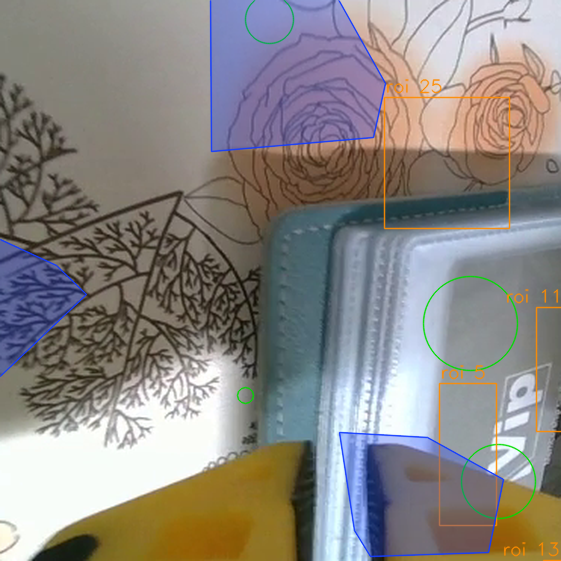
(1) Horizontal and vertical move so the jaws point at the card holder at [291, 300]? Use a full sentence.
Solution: Centering the claw on the card holder at [291, 300] means moving it 0.009 meters to the left and 0.020 meters up.
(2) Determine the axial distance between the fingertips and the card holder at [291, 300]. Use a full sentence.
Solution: Moving straight along its axis, the tool tip reaches the level of the card holder at [291, 300] after 0.018 meters.
